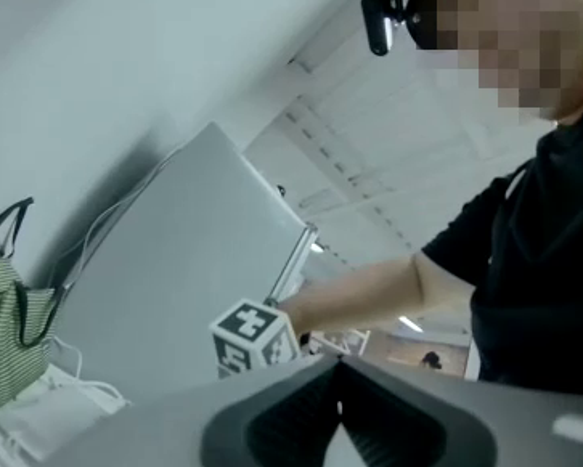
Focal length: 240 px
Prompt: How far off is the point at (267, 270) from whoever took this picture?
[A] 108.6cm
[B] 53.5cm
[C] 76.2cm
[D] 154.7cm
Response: [C] 76.2cm

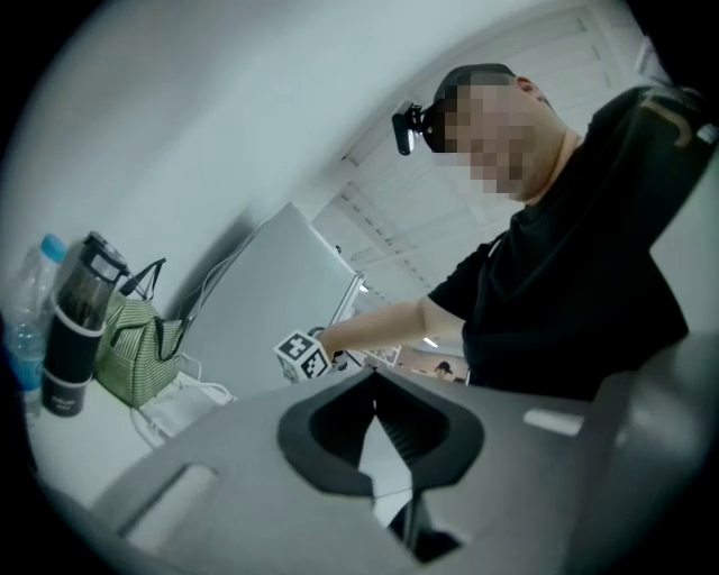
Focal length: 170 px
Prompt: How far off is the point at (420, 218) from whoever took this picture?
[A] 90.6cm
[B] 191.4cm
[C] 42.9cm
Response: [B] 191.4cm

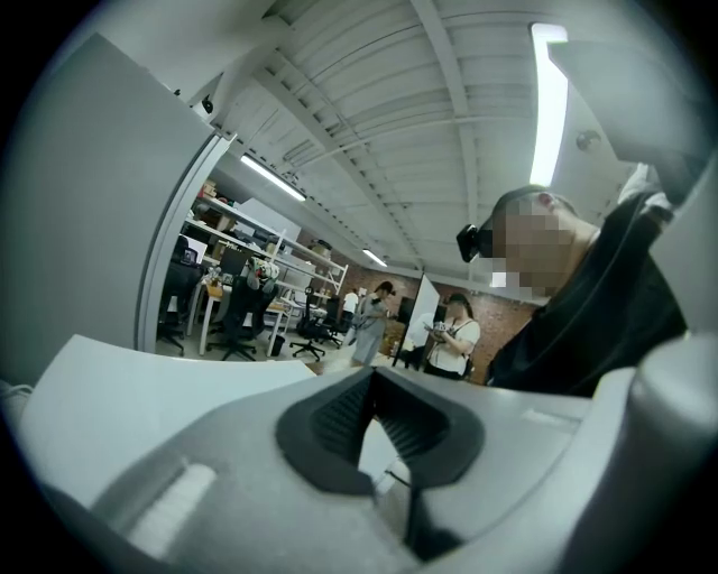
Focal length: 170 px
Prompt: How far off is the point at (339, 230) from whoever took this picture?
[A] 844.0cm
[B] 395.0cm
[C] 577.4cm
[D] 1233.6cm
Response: [B] 395.0cm

